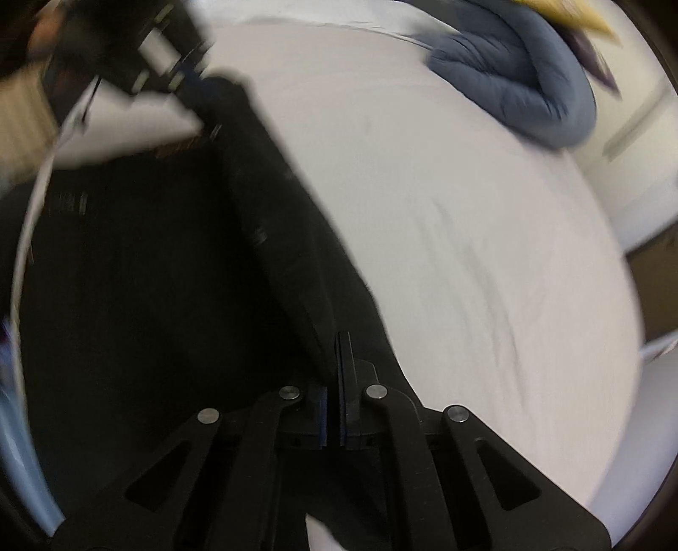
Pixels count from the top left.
Q1. Estimate depth: point (422, 379). Measure in centimeters. Use a full sentence.
A1. The camera is separated from point (422, 379) by 20.1cm.

